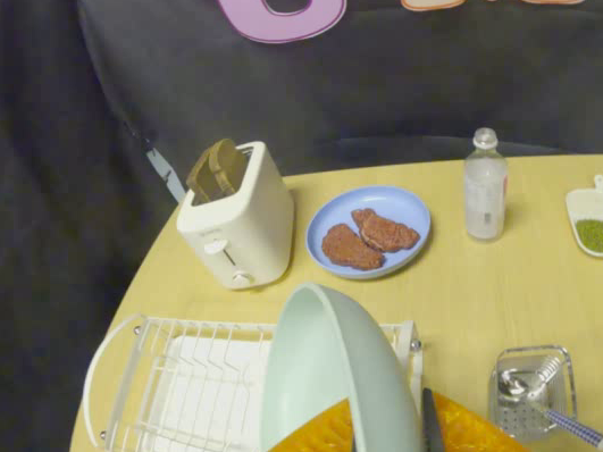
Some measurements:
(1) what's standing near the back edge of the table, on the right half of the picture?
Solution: it's a bottle with a pale cap.
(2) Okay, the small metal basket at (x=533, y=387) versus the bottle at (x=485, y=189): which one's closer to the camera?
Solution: small metal basket
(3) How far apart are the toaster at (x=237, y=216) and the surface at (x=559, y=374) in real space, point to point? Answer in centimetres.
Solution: 45.1
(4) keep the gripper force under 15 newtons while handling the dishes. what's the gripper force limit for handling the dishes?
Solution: the gripper force should stay under 15 newtons.
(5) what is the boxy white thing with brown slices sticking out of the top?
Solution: it's a toaster with bread in it.
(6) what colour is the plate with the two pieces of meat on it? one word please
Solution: blue
